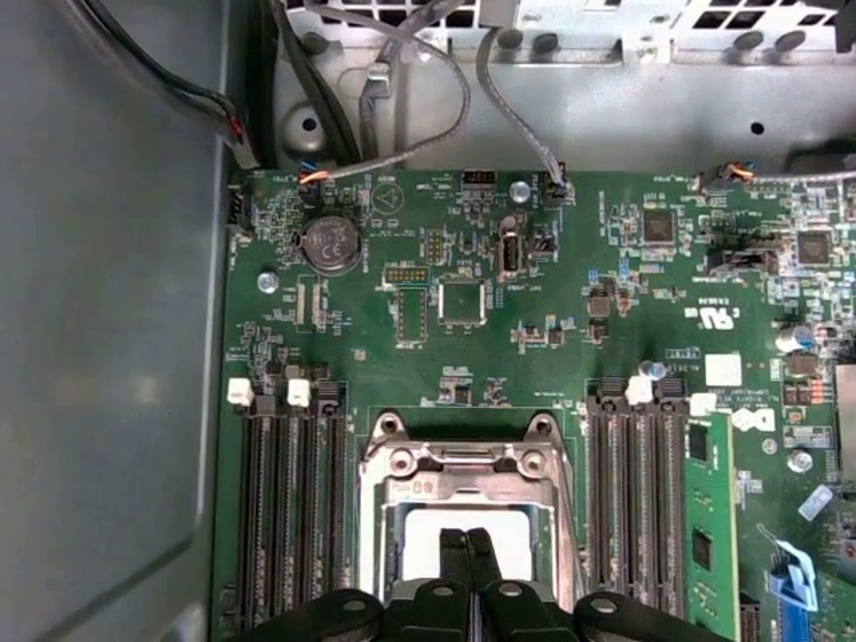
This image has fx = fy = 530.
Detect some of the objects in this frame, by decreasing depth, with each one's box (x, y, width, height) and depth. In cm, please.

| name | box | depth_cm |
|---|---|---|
| black cable | [245, 0, 35, 169] | 22.2 |
| gray cable | [358, 0, 107, 159] | 22.0 |
| black cable | [270, 0, 91, 166] | 21.4 |
| green circuit board | [211, 171, 645, 471] | 19.5 |
| black memory slot | [326, 417, 22, 174] | 19.0 |
| black memory slot | [237, 419, 26, 211] | 18.8 |
| black memory slot | [297, 416, 21, 189] | 18.7 |
| black memory slot | [270, 419, 27, 196] | 18.7 |
| black memory slot | [587, 397, 23, 194] | 18.6 |
| black memory slot | [635, 412, 22, 194] | 18.6 |
| black memory slot | [625, 413, 14, 184] | 18.6 |
| black memory slot | [663, 401, 23, 216] | 18.6 |
| black memory slot | [610, 413, 23, 181] | 18.5 |
| black memory slot | [651, 425, 19, 184] | 18.5 |
| black cable | [80, 0, 157, 118] | 13.0 |

